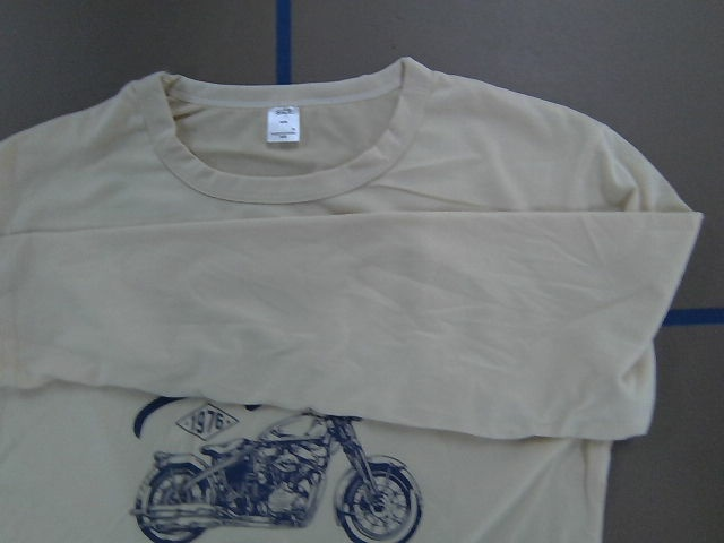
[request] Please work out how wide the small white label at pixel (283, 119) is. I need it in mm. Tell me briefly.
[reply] 21 millimetres or so.
